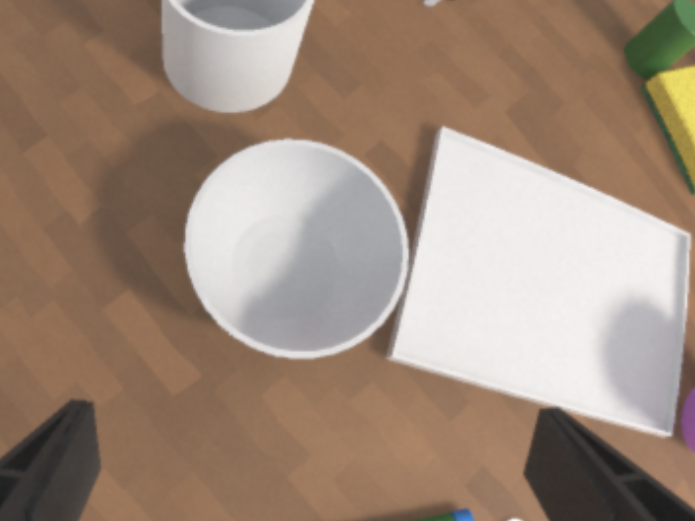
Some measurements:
The range from the camera to the cylinder near 666,38 is 0.409 metres.
The distance from the cylinder near 666,38 to the bowl near 297,249 is 0.329 metres.
The segment joining the tray near 543,289 and the spot at pixel 413,492 has a length of 0.147 metres.
Measured point to point, the spot at pixel 445,247 and the spot at pixel 239,101 are 0.148 metres apart.
Judging by eye, the spot at pixel 239,101 is 0.341 metres from the camera.
A straight line from the spot at pixel 577,72 to the spot at pixel 123,198 would be 0.341 metres long.
